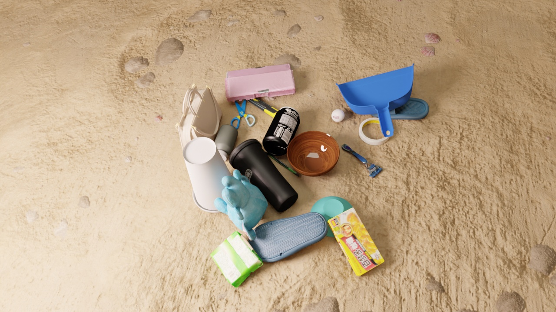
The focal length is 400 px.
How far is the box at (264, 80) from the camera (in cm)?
135.2
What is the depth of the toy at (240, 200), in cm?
99.7
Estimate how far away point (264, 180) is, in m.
1.058
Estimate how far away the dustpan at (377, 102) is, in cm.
119.2
